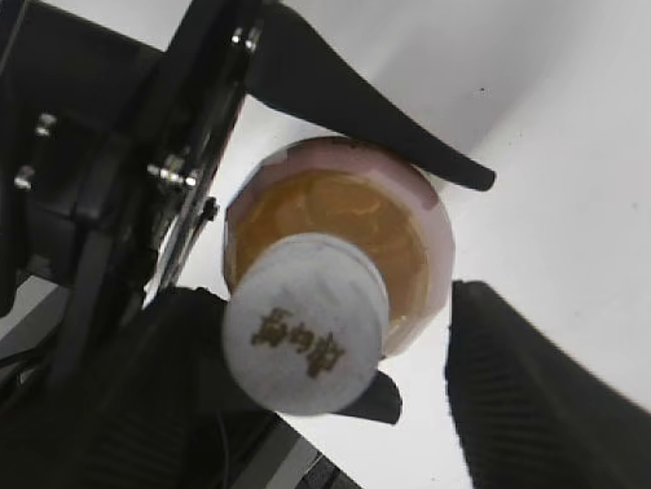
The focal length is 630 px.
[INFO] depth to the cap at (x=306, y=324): 0.104 metres
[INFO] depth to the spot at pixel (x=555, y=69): 0.291 metres
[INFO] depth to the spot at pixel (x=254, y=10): 0.149 metres
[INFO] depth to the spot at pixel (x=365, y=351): 0.105 metres
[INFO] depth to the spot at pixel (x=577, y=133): 0.297 metres
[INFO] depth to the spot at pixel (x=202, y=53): 0.144 metres
